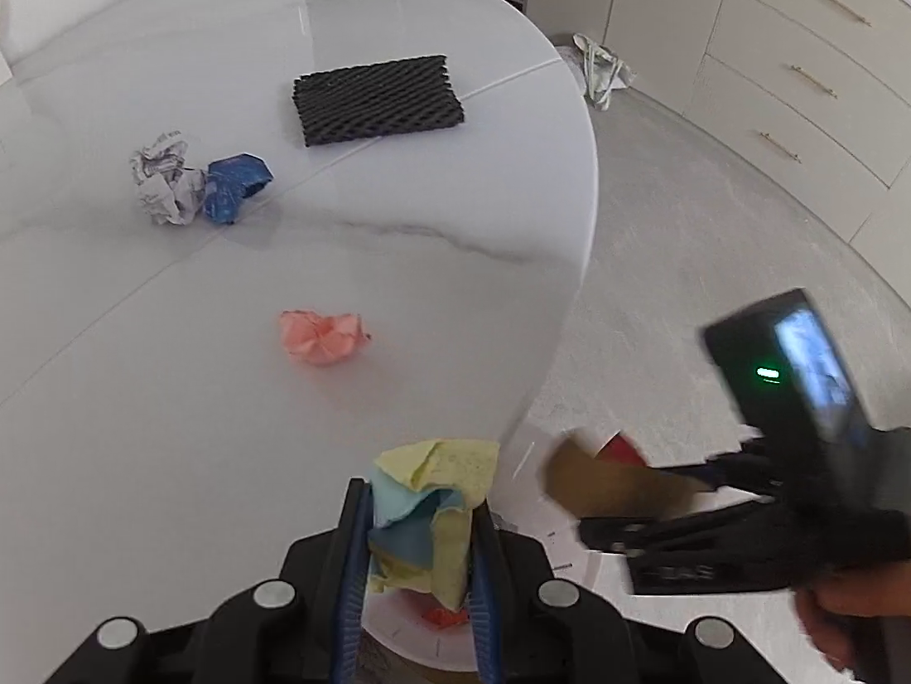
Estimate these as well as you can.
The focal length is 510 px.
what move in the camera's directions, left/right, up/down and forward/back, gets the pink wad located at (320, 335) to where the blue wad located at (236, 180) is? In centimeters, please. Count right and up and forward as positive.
[-6.4, +10.3, +3.6]
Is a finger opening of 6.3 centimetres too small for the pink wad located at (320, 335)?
no
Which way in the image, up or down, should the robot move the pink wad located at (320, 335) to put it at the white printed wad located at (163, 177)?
up
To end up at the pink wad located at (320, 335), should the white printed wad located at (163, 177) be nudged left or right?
right
